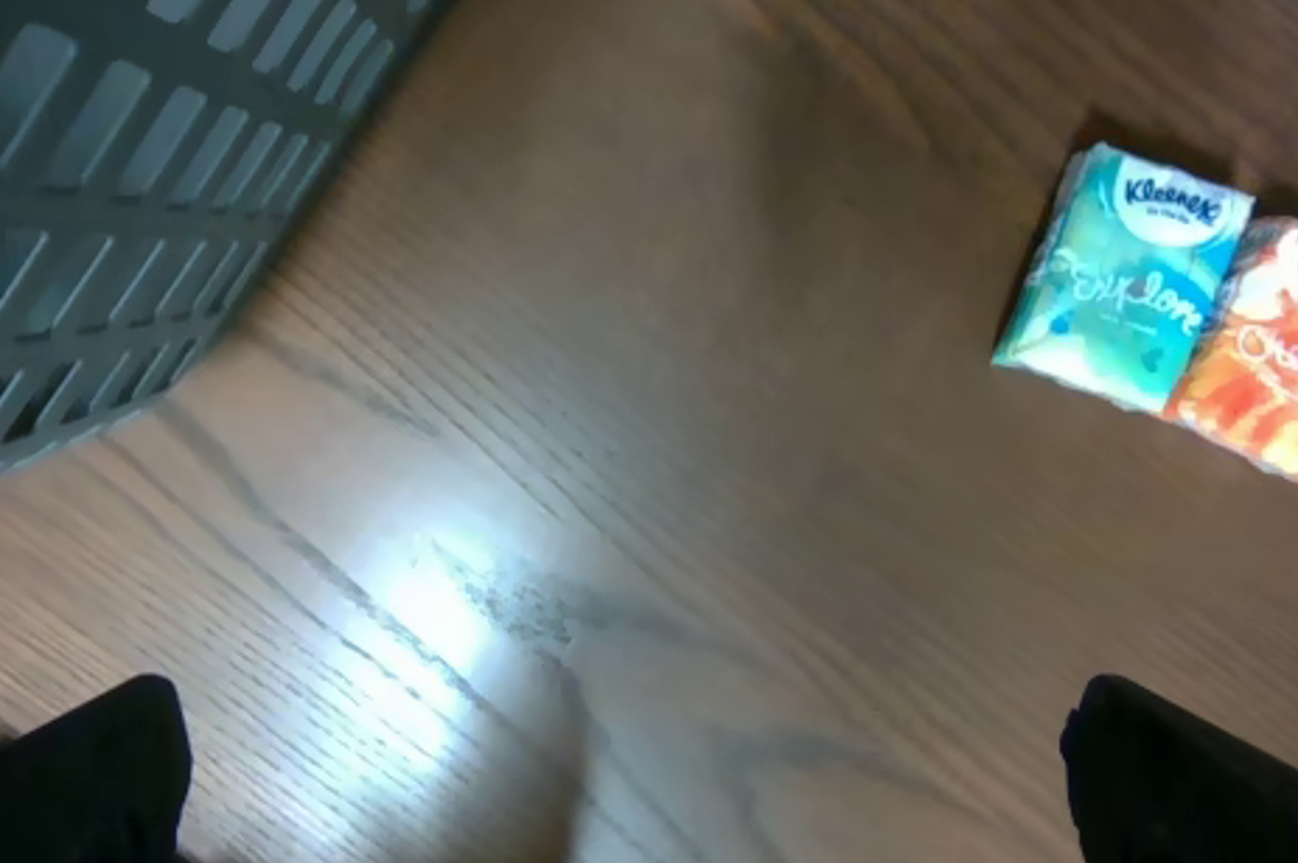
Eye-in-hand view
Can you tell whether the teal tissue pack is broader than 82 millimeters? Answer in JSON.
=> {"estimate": false}
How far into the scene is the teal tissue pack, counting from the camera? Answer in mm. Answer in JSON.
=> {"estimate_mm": 284}
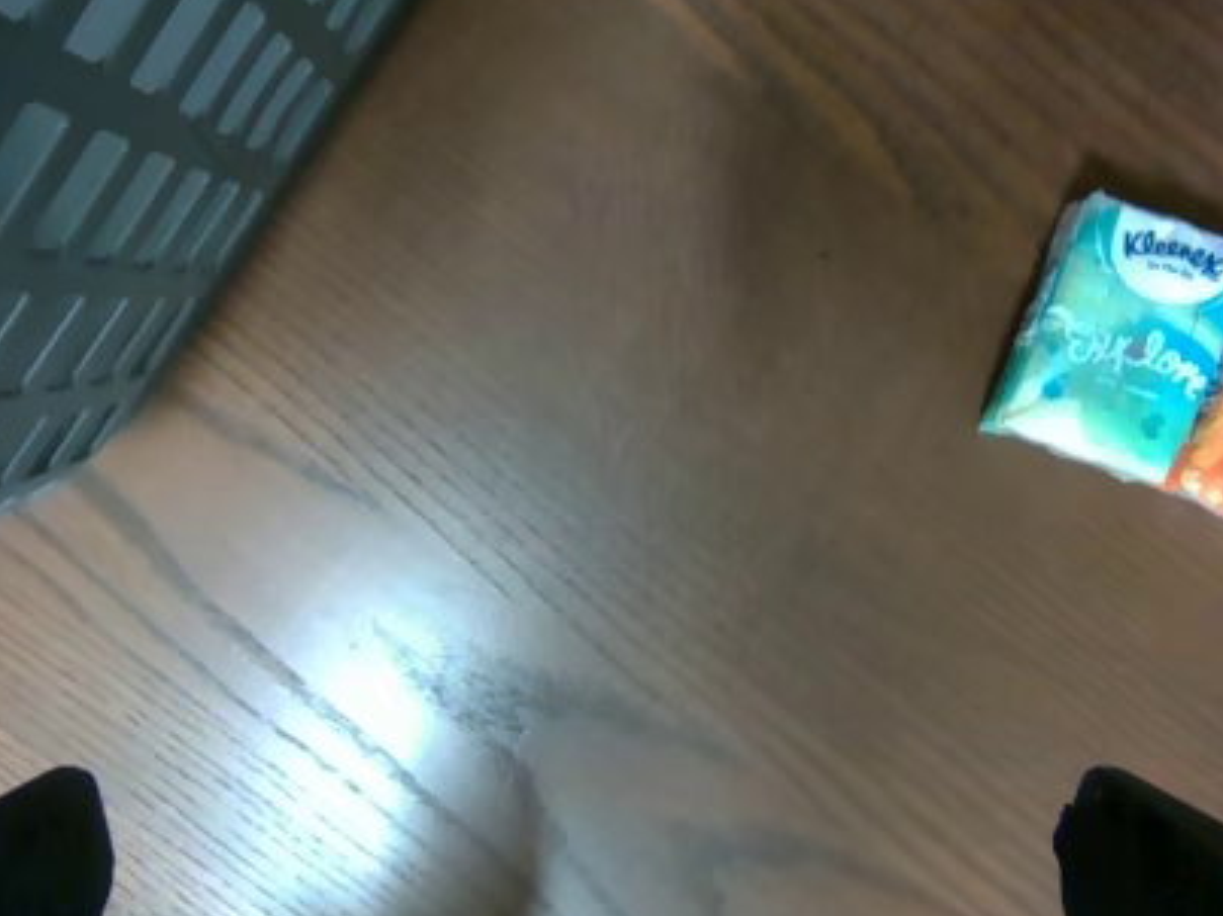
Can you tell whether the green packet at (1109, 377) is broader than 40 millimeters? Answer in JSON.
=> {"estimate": true}
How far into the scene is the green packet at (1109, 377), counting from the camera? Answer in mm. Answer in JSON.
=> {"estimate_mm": 284}
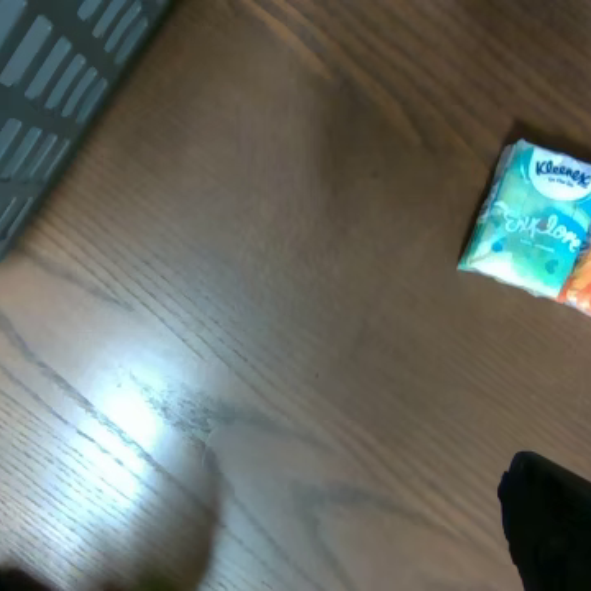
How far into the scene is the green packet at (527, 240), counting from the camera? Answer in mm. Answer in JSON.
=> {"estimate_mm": 284}
